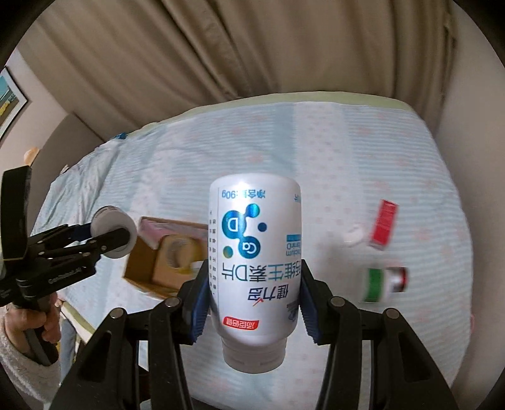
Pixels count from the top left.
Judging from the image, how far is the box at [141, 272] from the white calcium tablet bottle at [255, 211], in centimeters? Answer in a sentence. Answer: Between the box at [141, 272] and the white calcium tablet bottle at [255, 211], the distance is 49 cm.
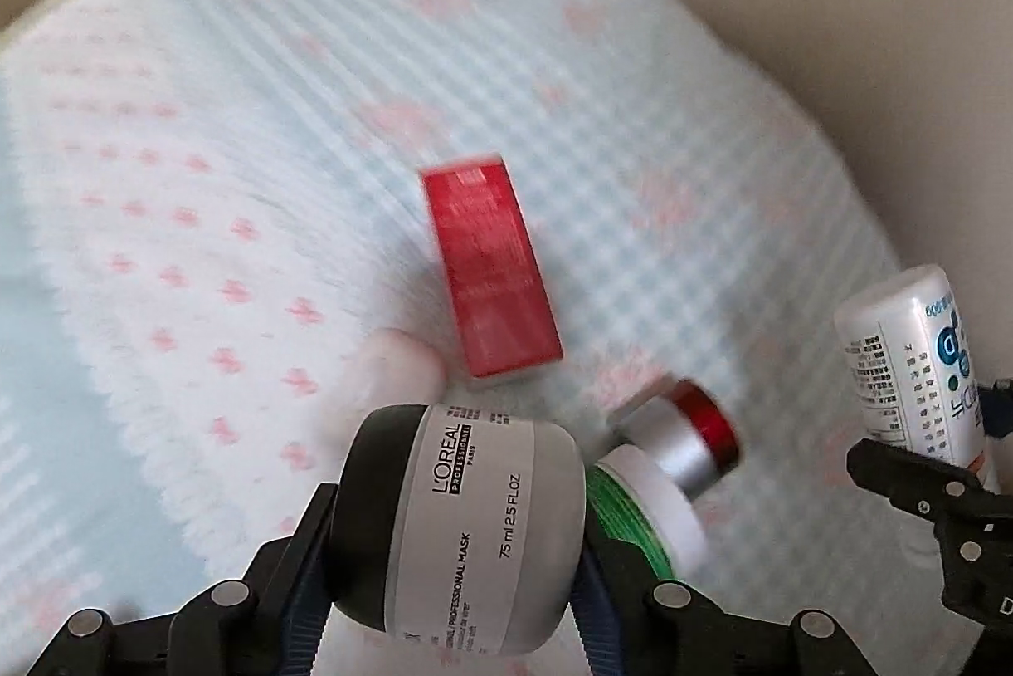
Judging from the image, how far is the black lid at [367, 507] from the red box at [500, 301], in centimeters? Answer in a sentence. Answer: Between the black lid at [367, 507] and the red box at [500, 301], the distance is 15 cm.
